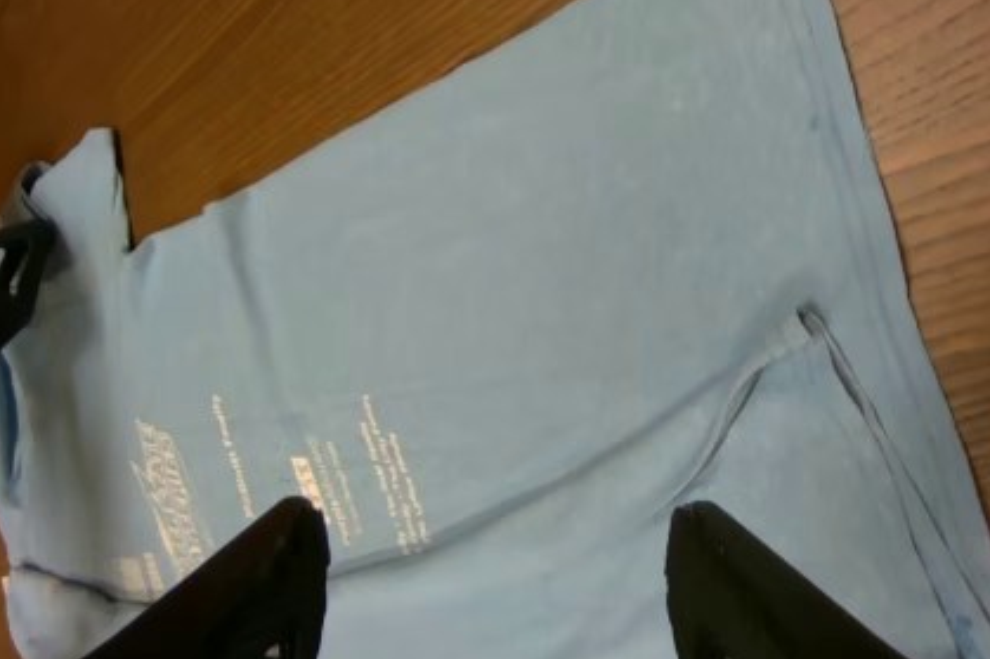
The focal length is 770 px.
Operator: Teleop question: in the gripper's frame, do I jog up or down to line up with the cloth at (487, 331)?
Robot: down
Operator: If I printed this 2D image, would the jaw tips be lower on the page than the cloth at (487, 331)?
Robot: yes
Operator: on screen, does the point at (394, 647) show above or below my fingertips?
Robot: below
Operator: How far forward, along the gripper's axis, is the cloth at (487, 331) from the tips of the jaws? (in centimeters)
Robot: 24.4 cm
